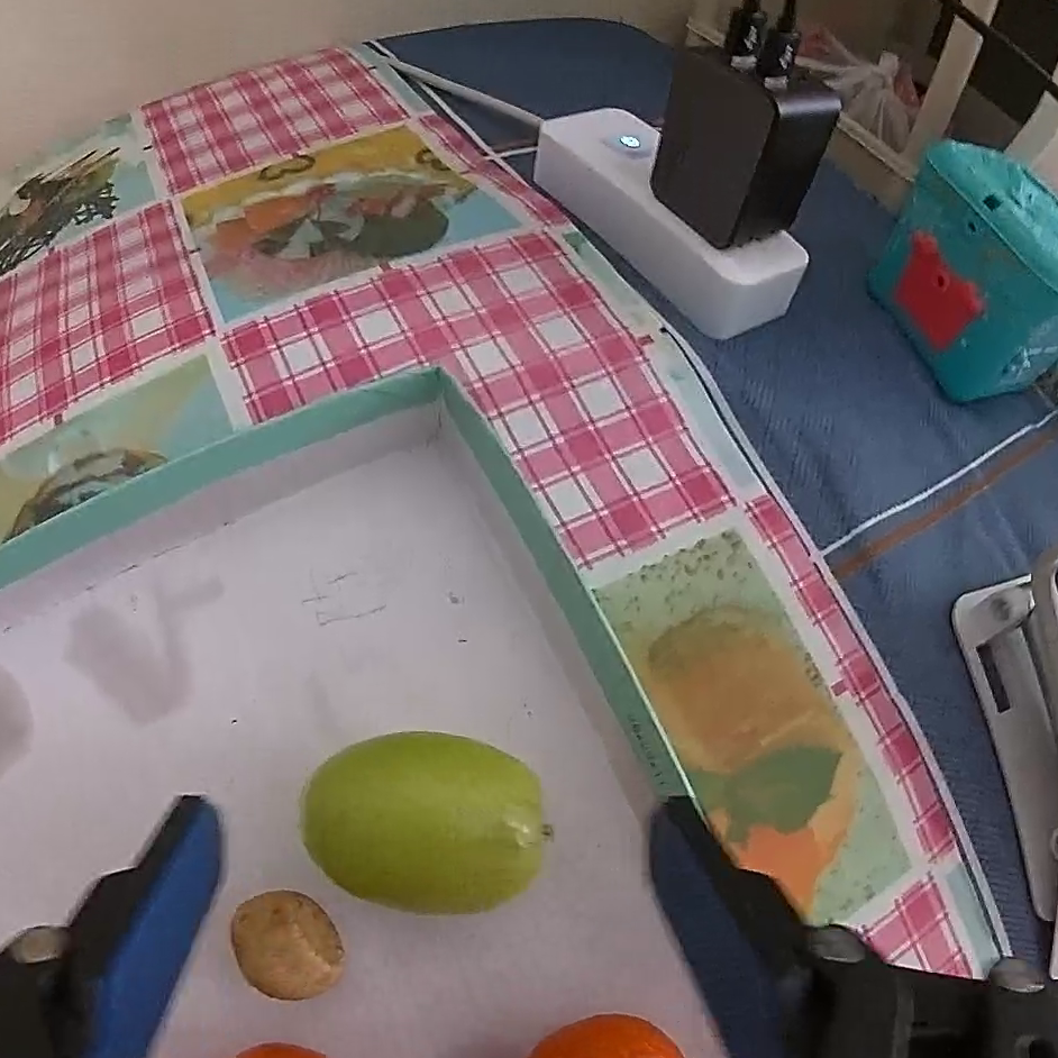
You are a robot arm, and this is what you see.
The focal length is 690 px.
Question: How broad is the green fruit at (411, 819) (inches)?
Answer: 1.9 in wide.

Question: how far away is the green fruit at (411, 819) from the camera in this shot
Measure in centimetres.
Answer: The depth is 12.5 cm.

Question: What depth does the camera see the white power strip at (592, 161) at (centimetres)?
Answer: Looks like 20.7 cm.

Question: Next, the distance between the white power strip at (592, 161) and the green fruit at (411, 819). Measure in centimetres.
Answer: Roughly 23.2 cm.

